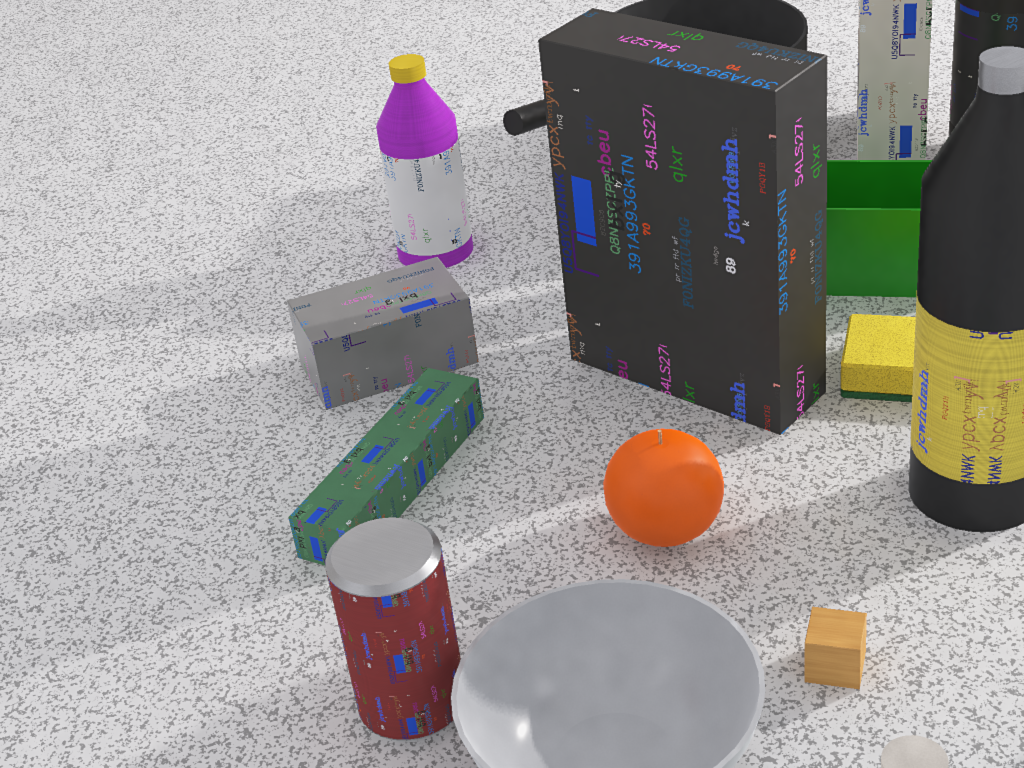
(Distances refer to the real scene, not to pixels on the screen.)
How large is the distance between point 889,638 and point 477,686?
25.6 centimetres

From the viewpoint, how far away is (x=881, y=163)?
51.20 inches

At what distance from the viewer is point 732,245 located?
1.079m

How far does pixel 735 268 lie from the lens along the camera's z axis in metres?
1.088

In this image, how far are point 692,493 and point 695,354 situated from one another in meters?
0.171

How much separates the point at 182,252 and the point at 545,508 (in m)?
0.533

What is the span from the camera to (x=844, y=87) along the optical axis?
1.606m

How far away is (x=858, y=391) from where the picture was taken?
116.5 cm

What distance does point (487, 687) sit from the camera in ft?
2.993

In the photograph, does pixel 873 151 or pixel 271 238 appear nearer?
pixel 873 151

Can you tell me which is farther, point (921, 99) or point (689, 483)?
point (921, 99)

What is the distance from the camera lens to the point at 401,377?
4.071 feet

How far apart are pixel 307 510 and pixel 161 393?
0.264 meters

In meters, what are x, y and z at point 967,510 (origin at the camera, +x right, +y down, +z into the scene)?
(0.294, 0.082, 1.027)

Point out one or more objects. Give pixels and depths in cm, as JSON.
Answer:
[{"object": "bottle", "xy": [423, 169], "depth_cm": 133.6}, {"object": "box", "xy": [383, 331], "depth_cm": 121.4}]

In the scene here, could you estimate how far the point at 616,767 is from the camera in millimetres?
898

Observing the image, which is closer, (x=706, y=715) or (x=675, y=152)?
(x=706, y=715)

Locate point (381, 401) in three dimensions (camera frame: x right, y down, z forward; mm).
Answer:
(-101, 14, 1232)
